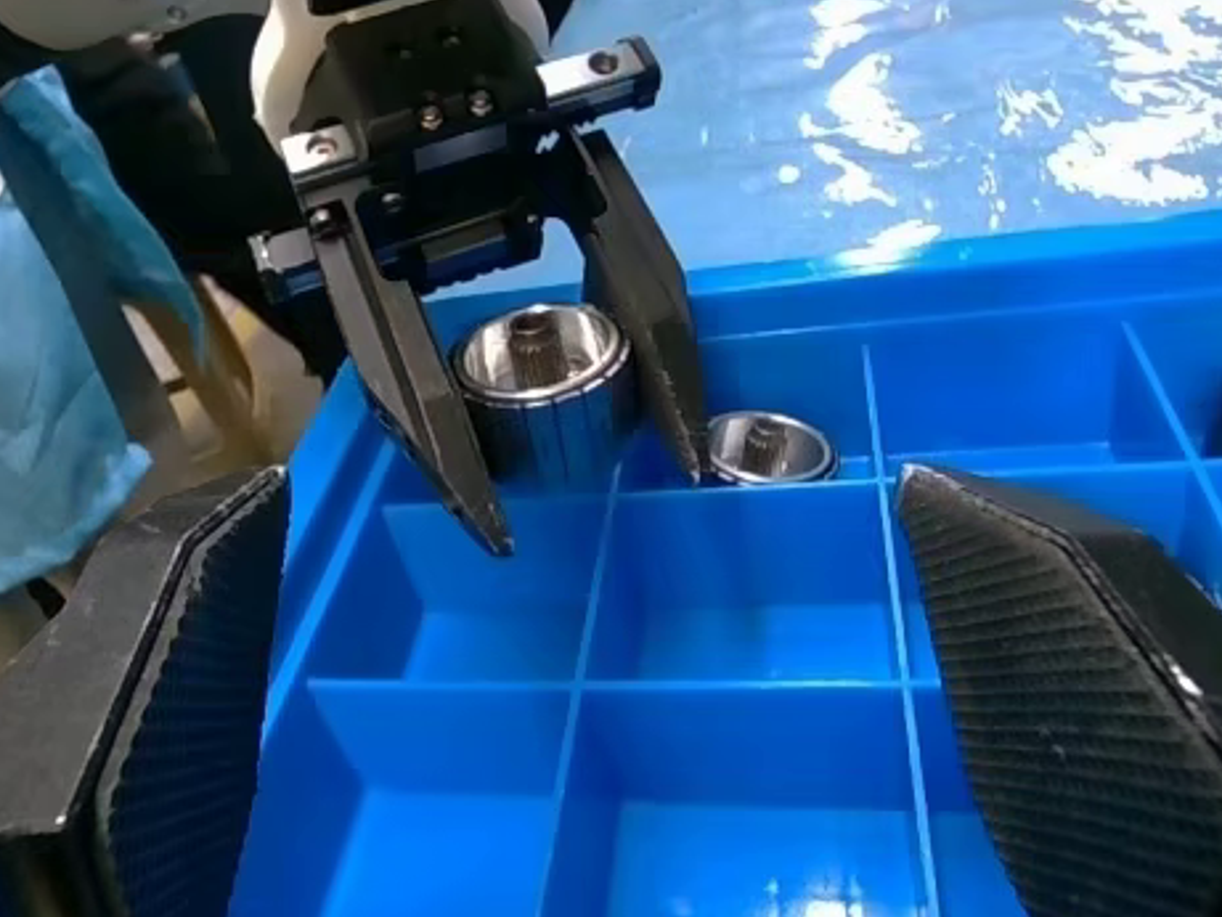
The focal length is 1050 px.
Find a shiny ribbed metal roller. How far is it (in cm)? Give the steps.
Position in the image: (542, 372)
Opposite edges: (524, 308), (586, 482)
Size in pixels = √((586 - 524)² + (482 - 308)²) = 185 px
Actual size ≈ 3.6 cm
Depth = focal length × actual size / size in pixels = 1050 × 3.6 / 185 = 20.4 cm
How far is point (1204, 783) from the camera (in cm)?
6.1
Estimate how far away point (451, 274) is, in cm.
22.1
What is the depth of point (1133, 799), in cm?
6.7
